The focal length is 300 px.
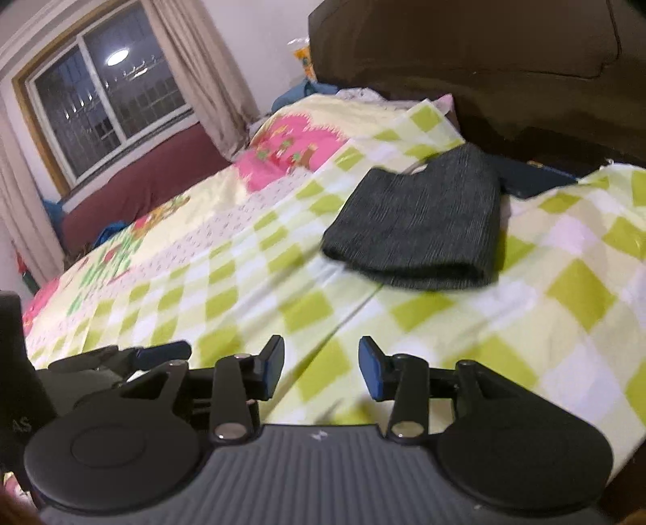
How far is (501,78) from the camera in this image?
0.436 meters

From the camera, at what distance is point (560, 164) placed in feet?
1.341

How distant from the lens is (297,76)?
2.015 m

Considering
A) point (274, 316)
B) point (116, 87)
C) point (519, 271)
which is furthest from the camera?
point (116, 87)

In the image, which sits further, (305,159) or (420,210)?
(305,159)

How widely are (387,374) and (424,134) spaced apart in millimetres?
636

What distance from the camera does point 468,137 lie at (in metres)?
0.629

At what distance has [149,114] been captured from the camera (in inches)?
76.29

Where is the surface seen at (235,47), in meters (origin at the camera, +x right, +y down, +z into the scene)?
(-0.646, -1.755, 1.829)

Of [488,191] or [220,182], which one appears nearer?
[488,191]

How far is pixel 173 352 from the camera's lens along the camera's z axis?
22.2 centimetres

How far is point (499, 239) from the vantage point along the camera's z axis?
0.946 feet

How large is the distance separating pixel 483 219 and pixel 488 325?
122 mm

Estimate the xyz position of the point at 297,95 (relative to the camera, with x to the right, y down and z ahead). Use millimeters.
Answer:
(-81, -702, 1067)

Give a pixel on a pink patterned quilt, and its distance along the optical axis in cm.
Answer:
(299,141), 75.7 cm

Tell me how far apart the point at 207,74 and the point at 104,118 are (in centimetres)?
101.1

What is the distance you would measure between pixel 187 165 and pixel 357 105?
166.8 cm

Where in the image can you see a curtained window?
(109,97)

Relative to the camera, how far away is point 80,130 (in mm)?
1775
